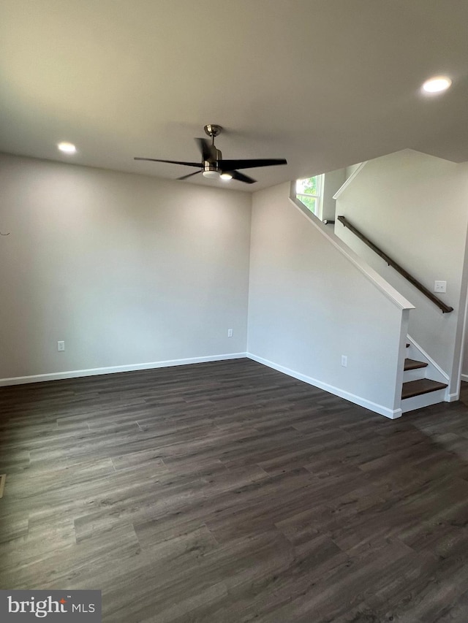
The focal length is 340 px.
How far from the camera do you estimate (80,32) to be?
5.85 ft

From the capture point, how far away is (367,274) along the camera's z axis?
3.64m

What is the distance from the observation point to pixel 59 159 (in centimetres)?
397

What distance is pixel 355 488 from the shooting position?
229 cm

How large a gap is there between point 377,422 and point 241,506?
185 centimetres

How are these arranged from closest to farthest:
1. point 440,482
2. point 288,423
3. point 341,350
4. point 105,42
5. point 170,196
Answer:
point 105,42
point 440,482
point 288,423
point 341,350
point 170,196

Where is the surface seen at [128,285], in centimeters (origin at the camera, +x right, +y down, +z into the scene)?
(-144, -35, 461)

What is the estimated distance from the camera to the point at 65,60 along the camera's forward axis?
2023 mm

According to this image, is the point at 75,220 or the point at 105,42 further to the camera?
the point at 75,220

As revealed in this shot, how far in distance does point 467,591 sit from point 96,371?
166 inches

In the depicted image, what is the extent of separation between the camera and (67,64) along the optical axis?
2.07 m

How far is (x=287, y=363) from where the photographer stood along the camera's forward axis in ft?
15.8

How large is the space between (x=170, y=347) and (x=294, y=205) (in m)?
2.68

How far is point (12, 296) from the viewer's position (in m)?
3.98

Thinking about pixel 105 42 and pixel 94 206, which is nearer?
pixel 105 42

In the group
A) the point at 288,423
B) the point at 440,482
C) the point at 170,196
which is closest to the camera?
the point at 440,482

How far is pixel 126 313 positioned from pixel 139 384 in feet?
3.34

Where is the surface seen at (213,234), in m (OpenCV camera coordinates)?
(-0.31, -1.17, 5.18)

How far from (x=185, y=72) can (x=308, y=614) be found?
290 centimetres

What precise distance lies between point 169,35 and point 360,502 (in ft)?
9.58

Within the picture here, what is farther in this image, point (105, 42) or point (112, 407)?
point (112, 407)

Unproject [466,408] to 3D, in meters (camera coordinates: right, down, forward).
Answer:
(2.59, 1.08, 3.78)

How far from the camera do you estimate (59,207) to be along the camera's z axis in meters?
4.13
